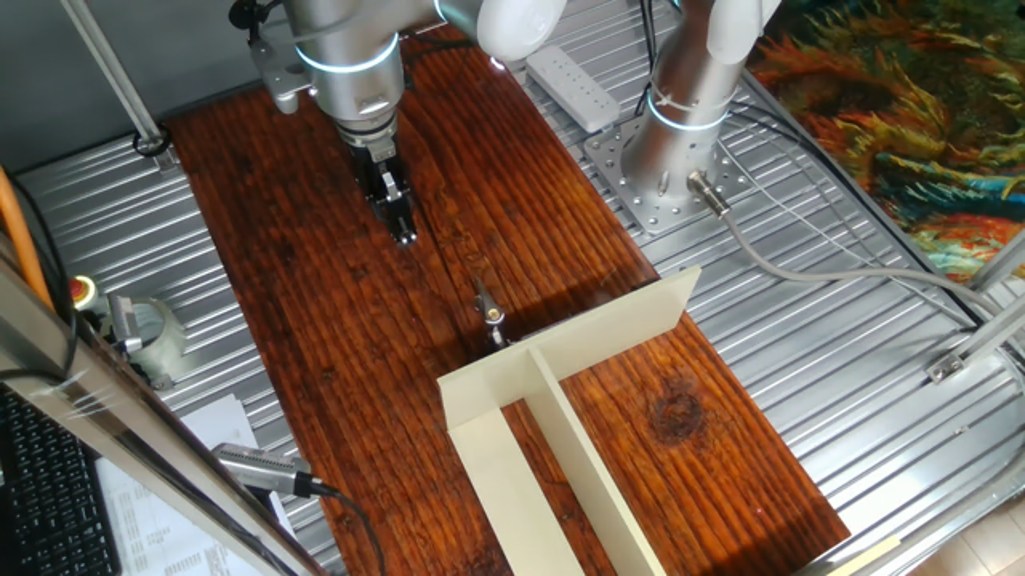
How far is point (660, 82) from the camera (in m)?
1.076
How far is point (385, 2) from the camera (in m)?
0.666
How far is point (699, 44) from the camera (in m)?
0.978
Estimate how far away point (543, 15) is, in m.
0.666
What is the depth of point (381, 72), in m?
0.732
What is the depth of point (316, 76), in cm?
72.5
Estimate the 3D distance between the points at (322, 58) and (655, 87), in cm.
56.5
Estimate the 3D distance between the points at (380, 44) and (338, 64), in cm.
4.4
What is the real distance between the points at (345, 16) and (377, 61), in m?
0.068
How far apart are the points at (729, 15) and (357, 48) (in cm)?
48.0
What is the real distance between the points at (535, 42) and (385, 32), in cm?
14.4
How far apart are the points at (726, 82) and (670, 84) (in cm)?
7.7
